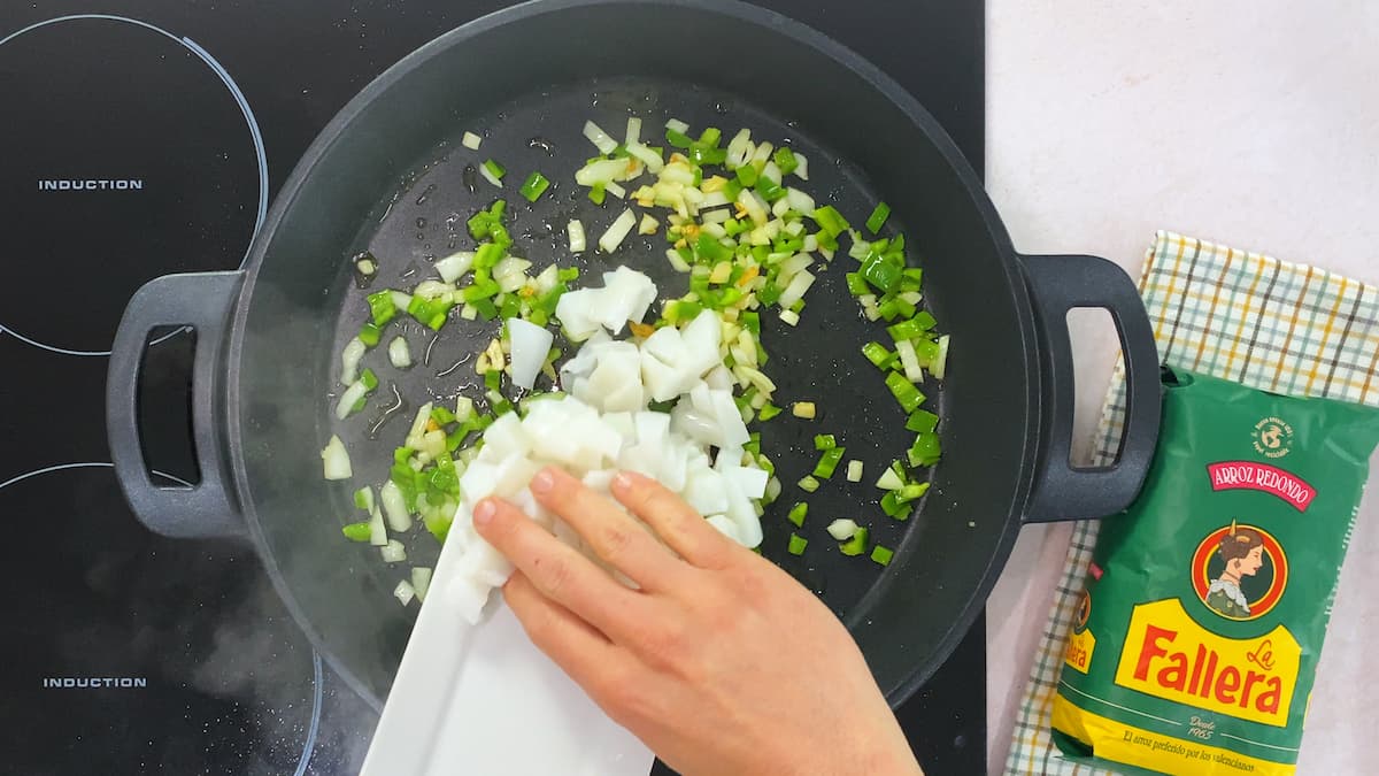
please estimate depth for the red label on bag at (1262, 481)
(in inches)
I'd say 21.1 inches.
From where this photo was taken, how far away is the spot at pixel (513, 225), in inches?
Estimated at 23.2 inches.
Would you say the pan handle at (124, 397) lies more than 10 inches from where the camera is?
Yes
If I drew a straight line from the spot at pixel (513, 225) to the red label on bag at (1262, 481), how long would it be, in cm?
About 38.5 centimeters.
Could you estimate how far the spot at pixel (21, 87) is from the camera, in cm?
About 56.2 centimeters from the camera.
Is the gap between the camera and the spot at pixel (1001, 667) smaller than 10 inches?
No
